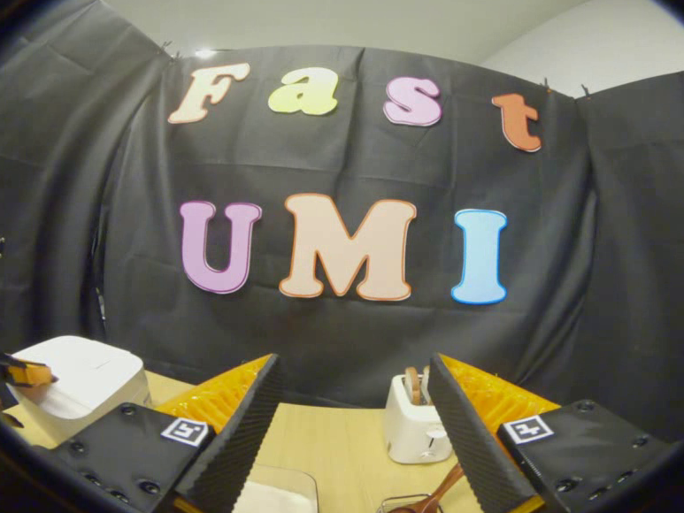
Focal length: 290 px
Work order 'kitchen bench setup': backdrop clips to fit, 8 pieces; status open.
What's the distance from my viewpoint to the surface at (359, 381)?
=> 77.1 centimetres.
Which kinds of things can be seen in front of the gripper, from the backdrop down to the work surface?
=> Black cloth, colourful letters, white toaster, white box-like object, wooden spoon, table
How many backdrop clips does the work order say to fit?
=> 8 pieces
Depth check: is the white toaster located at (415, 428) in front of the surface at (345, 68) from the camera's point of view? (yes/no)
=> Yes.
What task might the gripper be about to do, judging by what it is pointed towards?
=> Possibly handling the bread or toaster
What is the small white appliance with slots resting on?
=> It is resting on the light wooden table.
